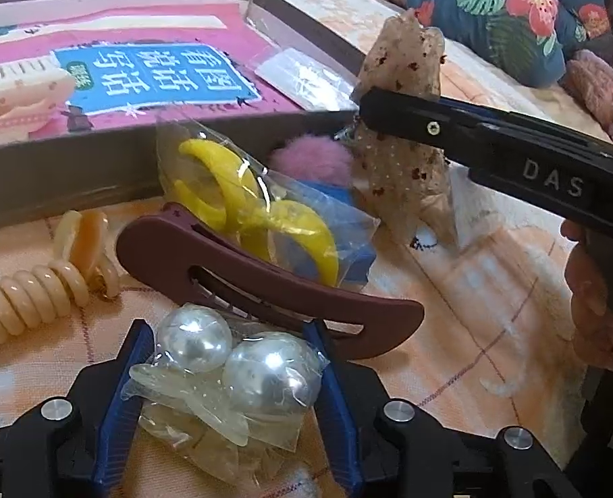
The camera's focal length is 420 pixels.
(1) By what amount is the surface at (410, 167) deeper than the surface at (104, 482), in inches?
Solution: Behind the surface at (104, 482), at a greater camera distance, sits the surface at (410, 167), by 4.7 inches.
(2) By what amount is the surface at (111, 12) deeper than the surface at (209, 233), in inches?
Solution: Behind the surface at (209, 233), at a greater camera distance, sits the surface at (111, 12), by 5.8 inches.
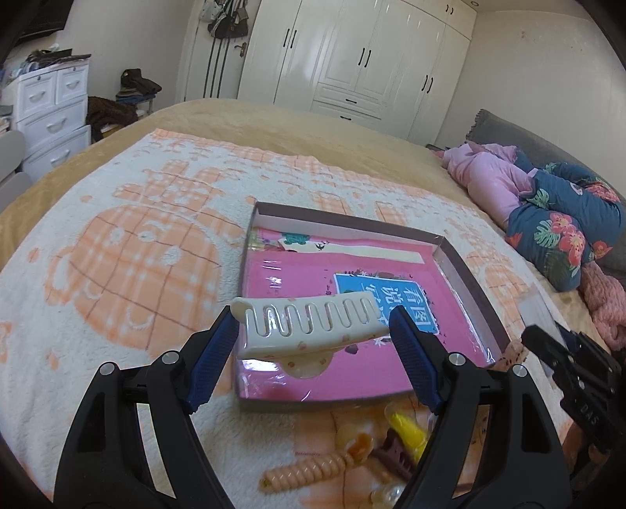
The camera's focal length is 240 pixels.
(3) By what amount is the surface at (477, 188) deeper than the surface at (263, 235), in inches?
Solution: Behind the surface at (263, 235), at a greater camera distance, sits the surface at (477, 188), by 19.1 inches.
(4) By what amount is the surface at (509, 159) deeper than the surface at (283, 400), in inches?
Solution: Behind the surface at (283, 400), at a greater camera distance, sits the surface at (509, 159), by 39.7 inches.
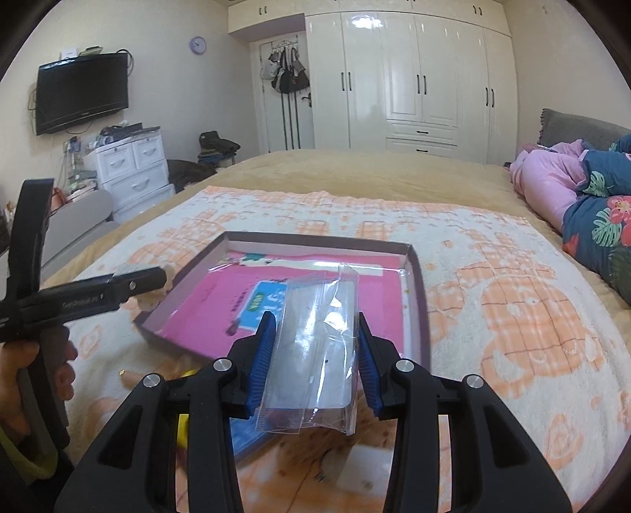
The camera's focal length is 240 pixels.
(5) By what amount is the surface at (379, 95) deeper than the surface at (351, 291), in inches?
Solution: Behind the surface at (351, 291), at a greater camera distance, sits the surface at (379, 95), by 76.0 inches.
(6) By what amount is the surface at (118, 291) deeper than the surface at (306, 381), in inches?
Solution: Behind the surface at (306, 381), at a greater camera distance, sits the surface at (118, 291), by 1.5 inches.
